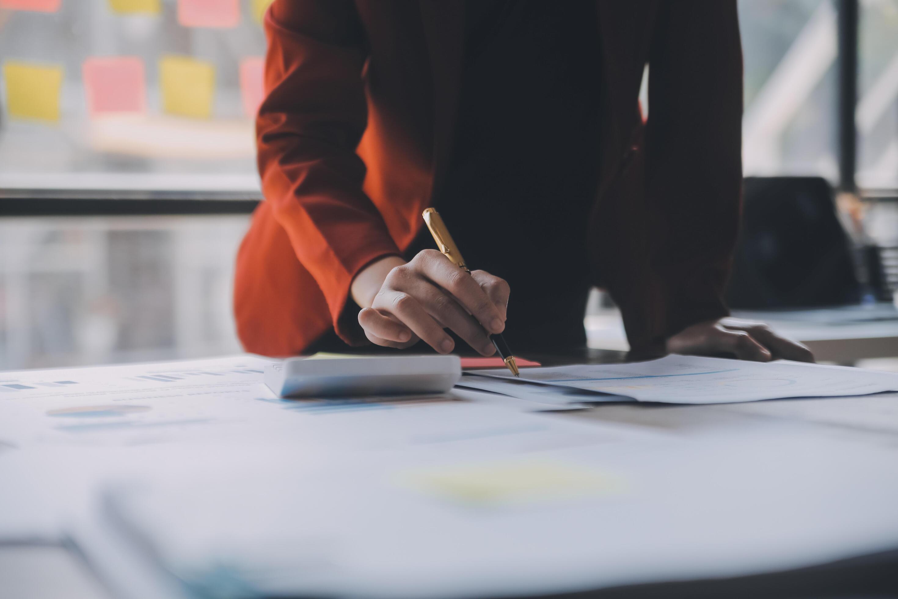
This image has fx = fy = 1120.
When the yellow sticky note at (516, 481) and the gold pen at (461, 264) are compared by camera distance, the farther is the gold pen.
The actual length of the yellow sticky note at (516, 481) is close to 0.092 m.
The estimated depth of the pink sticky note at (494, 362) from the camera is 0.851 m.
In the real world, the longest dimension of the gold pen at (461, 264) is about 0.133 m.
